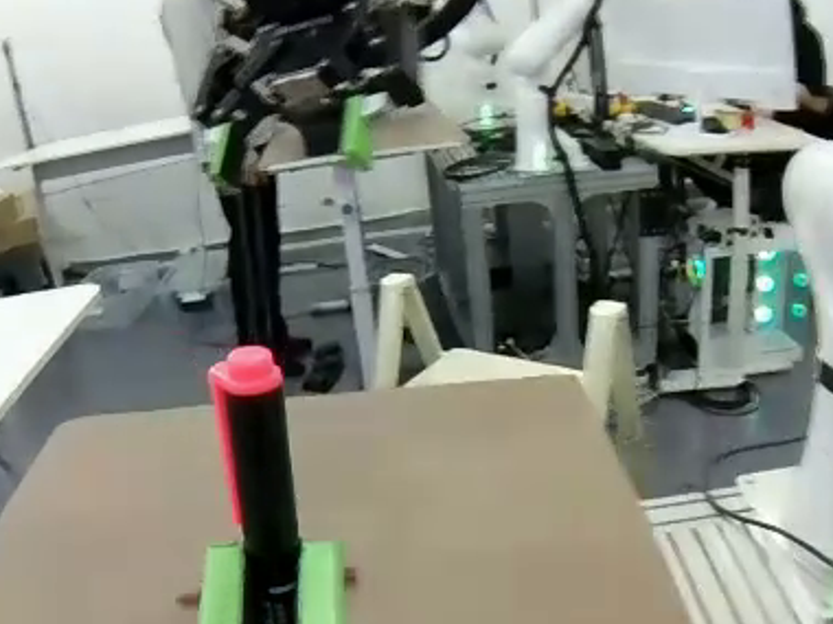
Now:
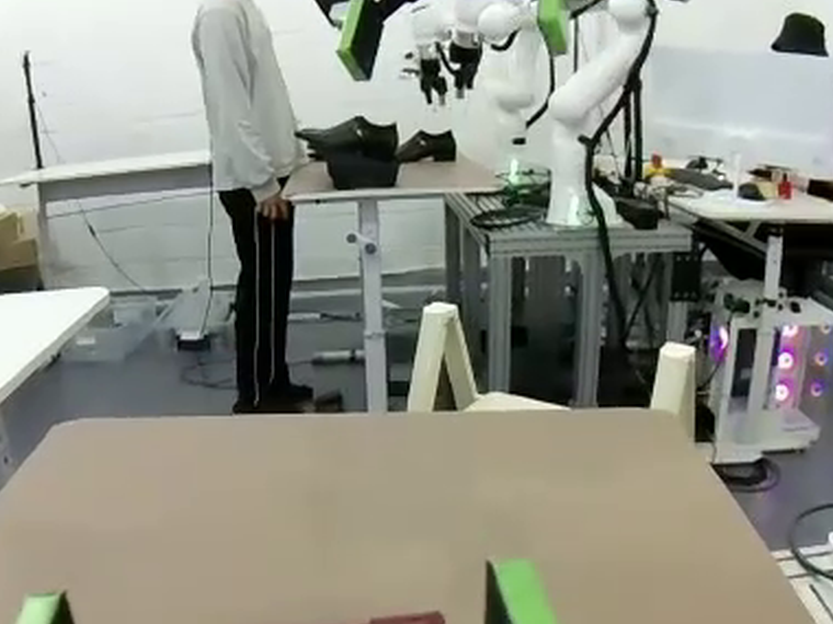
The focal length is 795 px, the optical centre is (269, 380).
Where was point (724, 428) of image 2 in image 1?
[707, 353]
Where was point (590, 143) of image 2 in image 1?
[550, 91]
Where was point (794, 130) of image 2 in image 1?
[751, 64]
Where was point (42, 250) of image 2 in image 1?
[42, 226]
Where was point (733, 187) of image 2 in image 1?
[696, 121]
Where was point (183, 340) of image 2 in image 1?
[184, 302]
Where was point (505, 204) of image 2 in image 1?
[477, 152]
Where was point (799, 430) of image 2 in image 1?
[781, 351]
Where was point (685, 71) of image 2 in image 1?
[643, 12]
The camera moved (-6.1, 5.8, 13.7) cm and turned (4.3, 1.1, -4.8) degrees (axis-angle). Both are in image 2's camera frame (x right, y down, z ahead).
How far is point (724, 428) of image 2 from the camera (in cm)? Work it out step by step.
Same point in image 1: (707, 353)
Lens distortion: too large to triangulate
Depth by eye: about 223.5 cm
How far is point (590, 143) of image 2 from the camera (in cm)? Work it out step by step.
Same point in image 1: (550, 91)
Lens distortion: too large to triangulate
Depth by eye: about 199.8 cm
